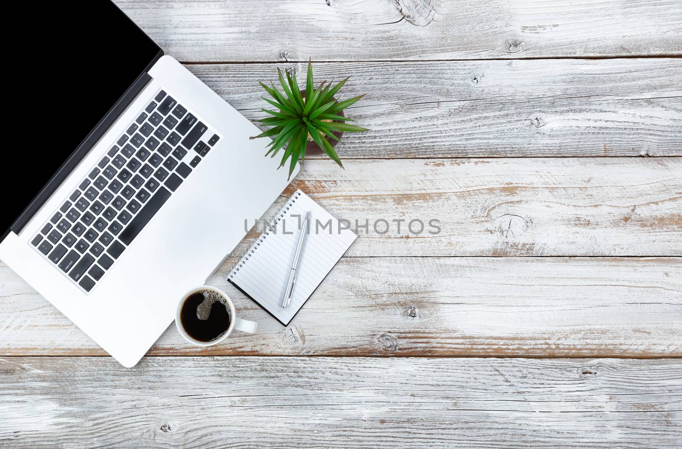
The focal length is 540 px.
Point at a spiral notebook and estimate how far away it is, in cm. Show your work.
Location: (279, 257)
Endpoints: (254, 300), (329, 213)
Apparent size = √((329 - 254)² + (300 - 213)²) = 115 px
Real size ≈ 16.2 cm
Distance = focal length × real size / apparent size = 540 × 16.2 / 115 = 76.1 cm
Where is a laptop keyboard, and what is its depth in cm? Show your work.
Location: (125, 191)
Endpoints: (58, 269), (190, 112)
Apparent size = √((190 - 58)² + (269 - 112)²) = 205 px
Real size ≈ 26.9 cm
Distance = focal length × real size / apparent size = 540 × 26.9 / 205 = 70.9 cm
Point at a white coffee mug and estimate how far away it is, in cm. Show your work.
Location: (232, 321)
Endpoints: (175, 311), (257, 326)
Apparent size = √((257 - 175)² + (326 - 311)²) = 83 px
Real size ≈ 10.8 cm
Distance = focal length × real size / apparent size = 540 × 10.8 / 83 = 70.3 cm
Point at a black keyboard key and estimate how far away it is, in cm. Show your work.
Location: (145, 216)
Endpoints: (122, 241), (167, 190)
Apparent size = √((167 - 122)² + (241 - 190)²) = 68 px
Real size ≈ 8.9 cm
Distance = focal length × real size / apparent size = 540 × 8.9 / 68 = 70.7 cm
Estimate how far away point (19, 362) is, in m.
0.78
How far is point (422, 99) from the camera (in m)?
0.79
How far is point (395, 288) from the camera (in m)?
0.78
